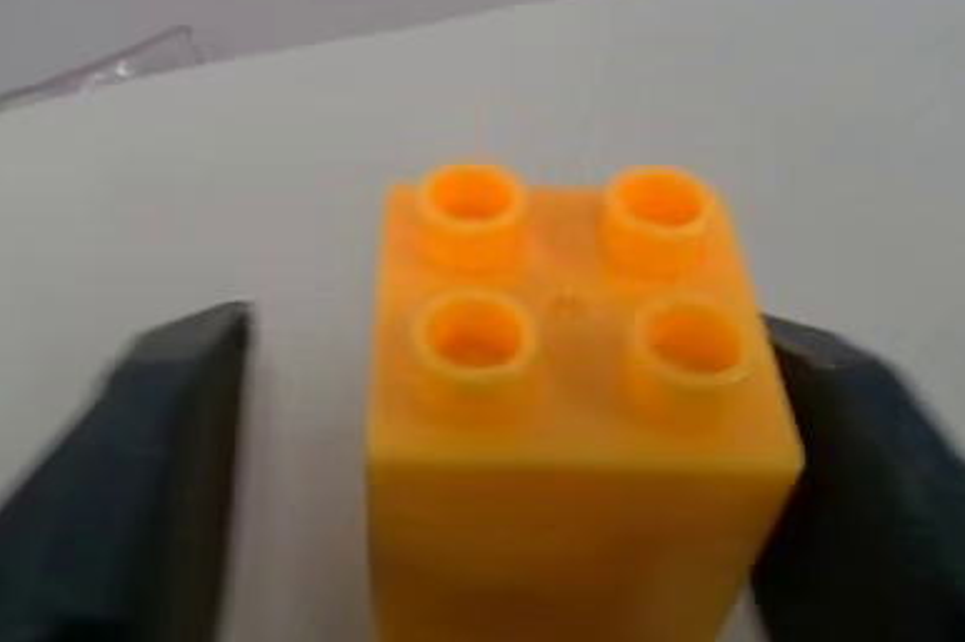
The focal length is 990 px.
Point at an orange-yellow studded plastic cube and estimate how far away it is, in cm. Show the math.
Location: (586, 448)
Endpoints: (368, 427), (793, 427)
Span in pixels = 793 - 368 = 425 px
True span ~ 3.2 cm
Distance from the camera = focal length * true span / span in pixels = 990 * 3.2 / 425 = 7.5 cm
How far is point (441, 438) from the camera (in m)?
0.07
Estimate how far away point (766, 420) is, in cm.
7.3
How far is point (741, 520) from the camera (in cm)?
7.4
